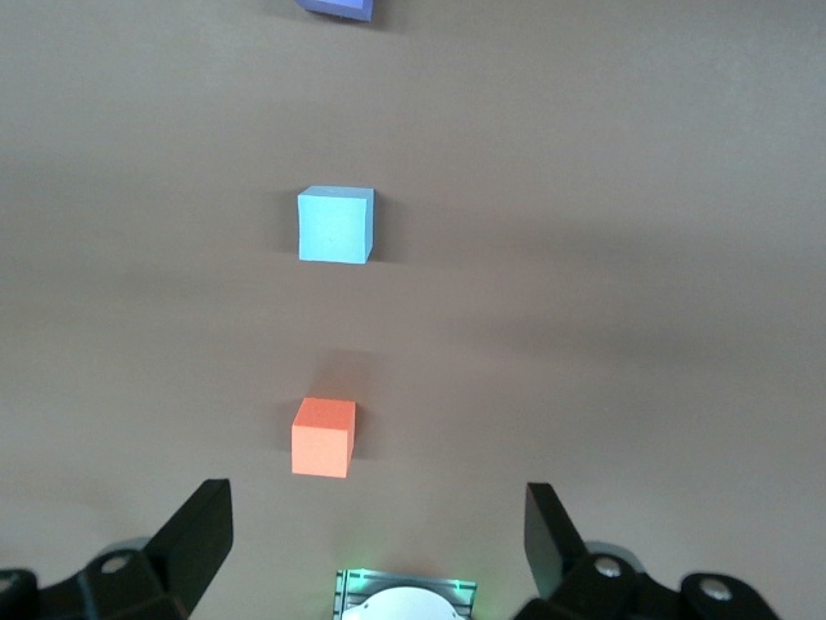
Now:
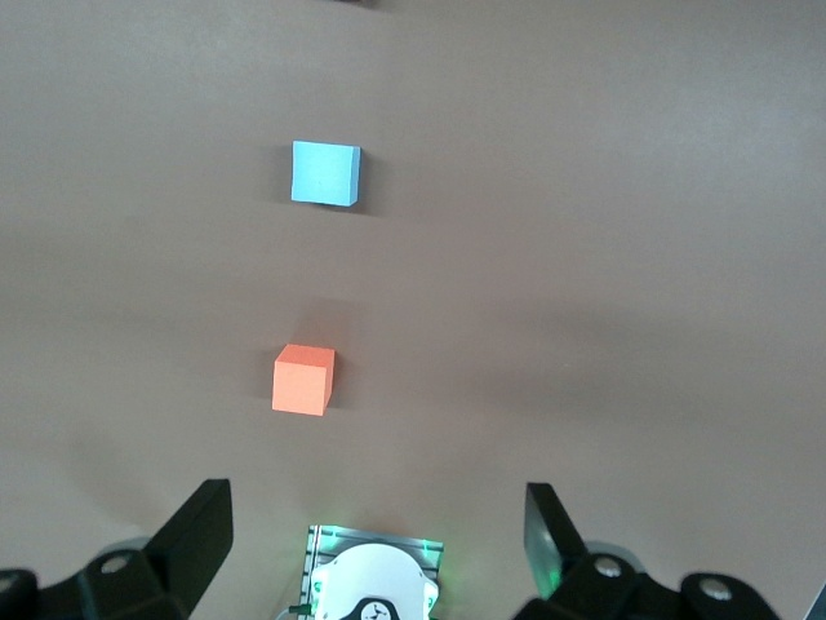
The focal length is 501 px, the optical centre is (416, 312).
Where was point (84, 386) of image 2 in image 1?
[95, 444]
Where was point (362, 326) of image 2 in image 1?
[383, 376]
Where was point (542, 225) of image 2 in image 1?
[580, 264]
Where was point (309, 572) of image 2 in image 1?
[339, 612]
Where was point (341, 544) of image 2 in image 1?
[370, 585]
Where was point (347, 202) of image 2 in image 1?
[362, 257]
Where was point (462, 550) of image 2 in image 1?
[496, 589]
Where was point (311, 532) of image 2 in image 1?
[340, 575]
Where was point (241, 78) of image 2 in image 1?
[236, 117]
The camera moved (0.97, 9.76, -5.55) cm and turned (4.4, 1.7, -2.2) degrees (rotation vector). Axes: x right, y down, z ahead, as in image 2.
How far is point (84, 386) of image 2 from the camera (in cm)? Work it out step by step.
Match in image 1: (95, 444)
Lens distortion: small
Corrected for the turn = (95, 444) rotated by (-4.4, -1.7, 2.2) degrees = (60, 476)
Parallax in y = 476 - 386 = 90 px
Pixels from centre = 476 - 312 = 164 px
Depth = (focal length * move down - pixels from centre * move ahead) / parallax = (501 * 9.76 - 164 * (-5.55)) / 90 = (4889.76 - (-910.2)) / 90 = 5799.96 / 90 = 64.4 cm
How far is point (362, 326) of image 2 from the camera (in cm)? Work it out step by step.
Match in image 1: (383, 376)
Lens distortion: small
Corrected for the turn = (383, 376) rotated by (-4.4, -1.7, 2.2) degrees = (364, 414)
Parallax in y = 414 - 326 = 88 px
Pixels from centre = 414 - 312 = 102 px
Depth = (focal length * move down - pixels from centre * move ahead) / parallax = (501 * 9.76 - 102 * (-5.55)) / 88 = (4889.76 - (-566.1)) / 88 = 5455.86 / 88 = 62.0 cm
